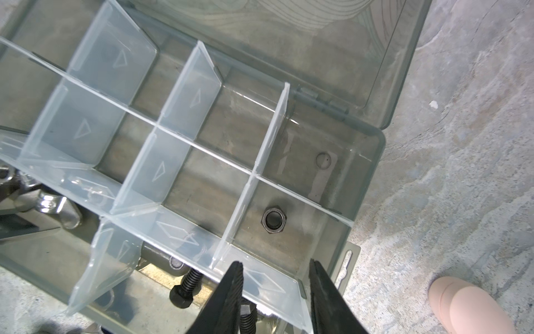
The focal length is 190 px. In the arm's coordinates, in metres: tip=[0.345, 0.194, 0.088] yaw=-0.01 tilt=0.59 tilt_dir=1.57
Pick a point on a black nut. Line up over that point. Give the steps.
Black nut: at (273, 218)
Where the gripper would land: (272, 236)
Gap right in the image ≈ 0.001 m
Gap up in the image ≈ 0.014 m
Image right, in the arm's axes = (cos(yaw), sin(yaw)) = (cos(-0.01), sin(-0.01)) = (1.000, -0.010)
Image up, in the arm's axes = (-sin(yaw), cos(yaw)) = (0.010, 1.000)
Move = gap right × image right + gap up × image up = 0.001 × (1.000, -0.010) + 0.014 × (0.010, 1.000) = (0.001, 0.014) m
Target = tip + move = (0.345, 0.194) + (0.001, 0.014) = (0.346, 0.208) m
Distance to move = √(0.001² + 0.014²) = 0.014 m
Lined up to begin with (within 0.02 m)? 0.014 < 0.02, so yes
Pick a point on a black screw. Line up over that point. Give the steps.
Black screw: at (180, 296)
Where the gripper would land: (272, 236)
Gap right in the image ≈ -0.076 m
Gap up in the image ≈ -0.043 m
Image right, in the arm's axes = (cos(yaw), sin(yaw)) = (cos(-0.01), sin(-0.01)) = (1.000, -0.010)
Image up, in the arm's axes = (-sin(yaw), cos(yaw)) = (0.010, 1.000)
Move = gap right × image right + gap up × image up = -0.076 × (1.000, -0.010) + (-0.043) × (0.010, 1.000) = (-0.076, -0.042) m
Target = tip + move = (0.345, 0.194) + (-0.076, -0.042) = (0.269, 0.152) m
Distance to move = √((-0.076)² + (-0.042)²) = 0.087 m
Lined up to begin with (within 0.02 m)? 0.087 ≥ 0.02, so no
